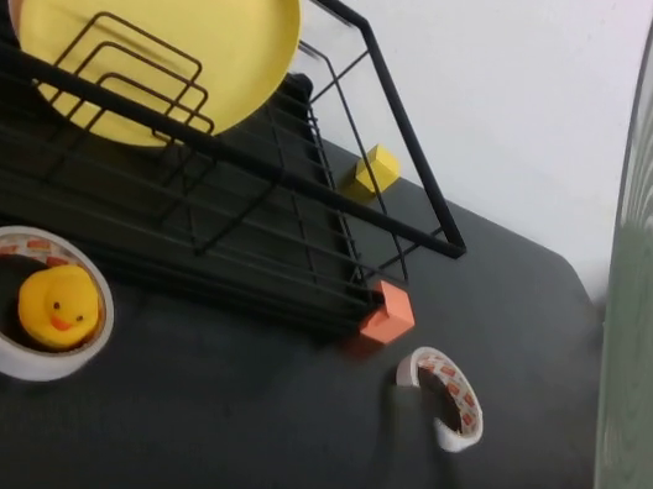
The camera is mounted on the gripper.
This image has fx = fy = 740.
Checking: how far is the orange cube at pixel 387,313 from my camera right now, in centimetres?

About 67 centimetres.

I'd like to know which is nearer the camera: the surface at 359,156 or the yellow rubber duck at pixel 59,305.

The yellow rubber duck at pixel 59,305.

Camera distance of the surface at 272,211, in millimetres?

About 709 millimetres.

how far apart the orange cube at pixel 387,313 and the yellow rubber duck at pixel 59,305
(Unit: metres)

About 0.32 metres.

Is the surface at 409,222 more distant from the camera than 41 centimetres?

Yep.

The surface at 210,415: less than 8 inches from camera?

Nope.

